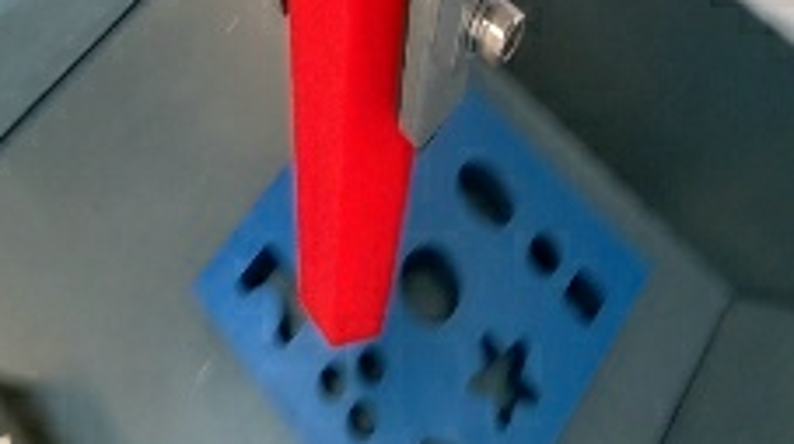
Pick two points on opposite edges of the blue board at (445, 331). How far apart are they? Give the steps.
Actual size: about 23.7 cm
Endpoints: (299, 436), (601, 221)
Apparent size = sqrt((601 - 299)^2 + (436 - 221)^2) = 371 px
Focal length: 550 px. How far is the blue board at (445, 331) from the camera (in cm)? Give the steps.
Depth = focal length * actual size / apparent size = 550 * 23.7 / 371 = 35.1 cm
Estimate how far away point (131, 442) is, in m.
0.403
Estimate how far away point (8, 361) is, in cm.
42.5
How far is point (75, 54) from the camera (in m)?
0.500
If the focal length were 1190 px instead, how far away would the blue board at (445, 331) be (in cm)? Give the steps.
Depth = focal length * actual size / apparent size = 1190 * 23.7 / 371 = 76.0 cm
